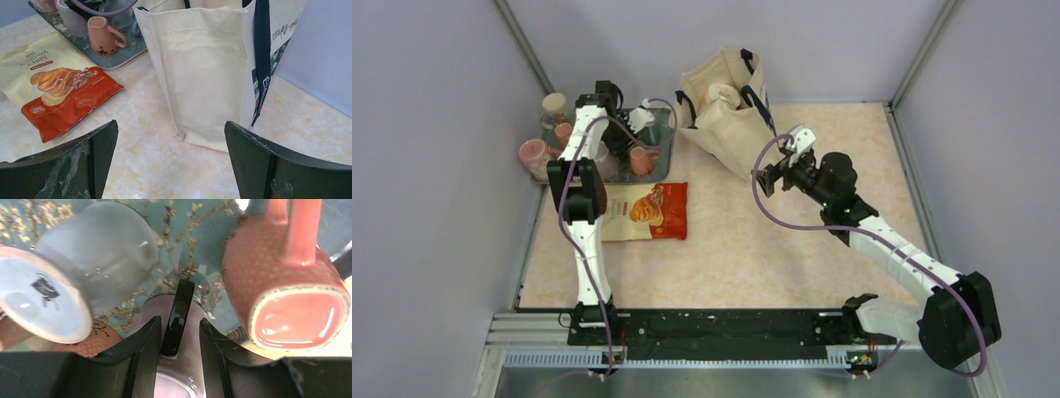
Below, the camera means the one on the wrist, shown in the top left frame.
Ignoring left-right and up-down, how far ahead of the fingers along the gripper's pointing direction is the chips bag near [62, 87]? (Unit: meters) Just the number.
0.209
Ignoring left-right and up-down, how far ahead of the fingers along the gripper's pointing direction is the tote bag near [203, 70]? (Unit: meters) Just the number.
0.133
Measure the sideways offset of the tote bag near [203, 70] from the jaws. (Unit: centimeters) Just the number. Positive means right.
4.6
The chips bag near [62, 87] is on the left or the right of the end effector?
left
